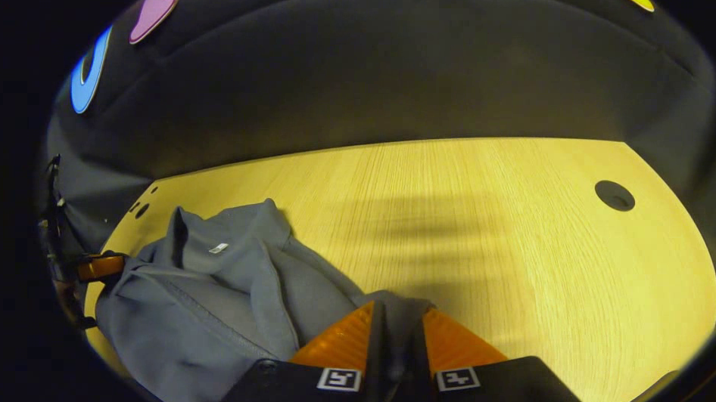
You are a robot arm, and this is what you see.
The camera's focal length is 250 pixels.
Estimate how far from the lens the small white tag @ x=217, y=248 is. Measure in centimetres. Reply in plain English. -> About 23.8 centimeters from the camera.
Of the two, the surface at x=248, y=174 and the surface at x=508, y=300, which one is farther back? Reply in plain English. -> The surface at x=248, y=174 is further away.
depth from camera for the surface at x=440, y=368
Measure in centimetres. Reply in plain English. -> I'd say 6.8 centimeters.
